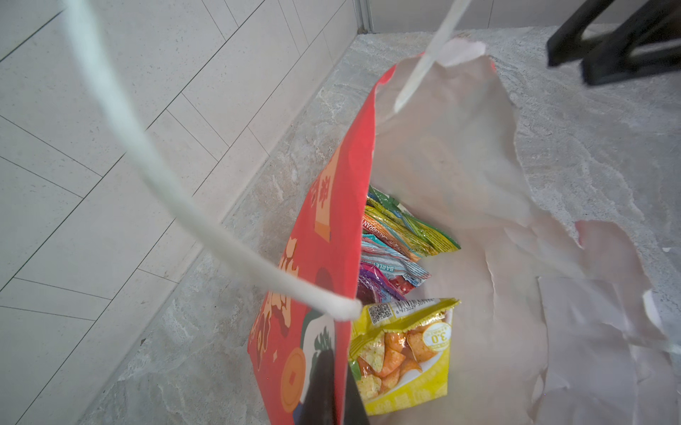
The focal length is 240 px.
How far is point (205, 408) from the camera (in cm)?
34.6
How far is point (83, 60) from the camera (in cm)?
30.9
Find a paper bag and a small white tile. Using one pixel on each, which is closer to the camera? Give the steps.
Paper bag: pixel (554, 328), depth ≈ 26.3 cm
Small white tile: pixel (72, 390), depth ≈ 40.1 cm
Depths: 26.3 < 40.1
Closer: paper bag
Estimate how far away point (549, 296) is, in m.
0.276
